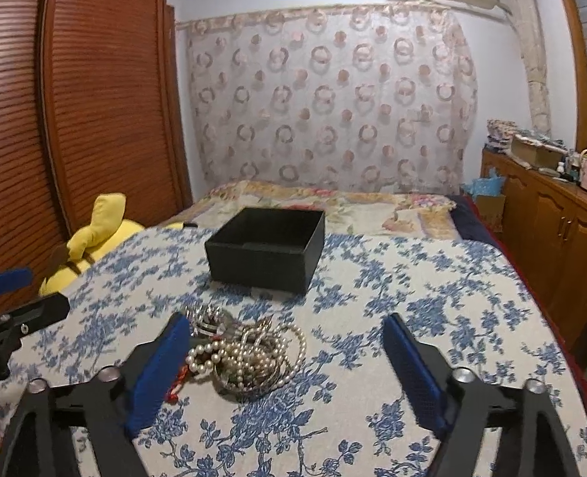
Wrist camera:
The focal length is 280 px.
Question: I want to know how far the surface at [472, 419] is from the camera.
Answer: about 5 centimeters

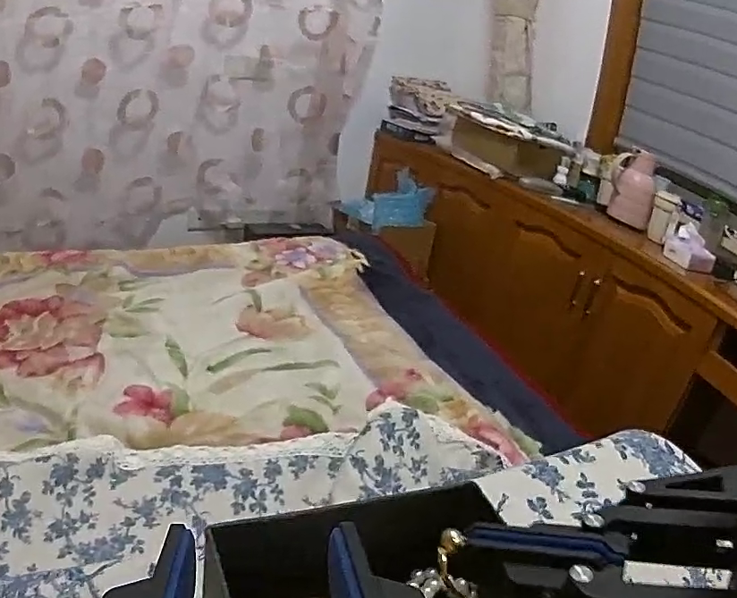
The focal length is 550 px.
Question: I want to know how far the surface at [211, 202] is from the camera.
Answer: about 201 centimeters

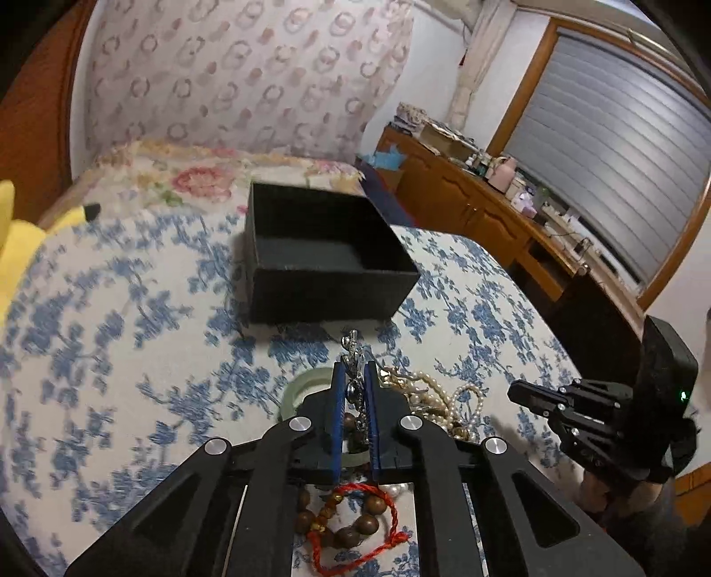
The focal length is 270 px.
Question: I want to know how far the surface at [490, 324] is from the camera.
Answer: about 31 centimeters

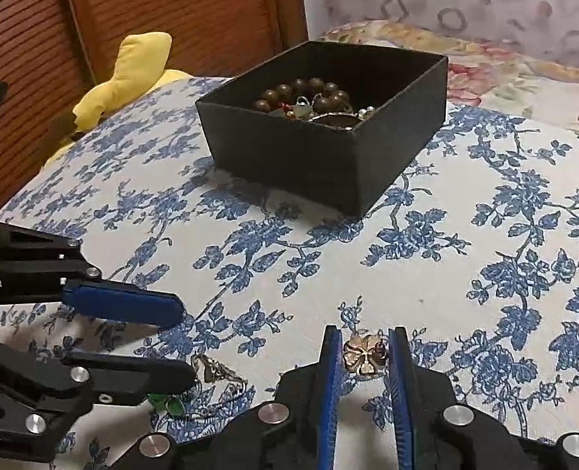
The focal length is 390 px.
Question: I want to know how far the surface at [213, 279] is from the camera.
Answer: about 21 centimeters

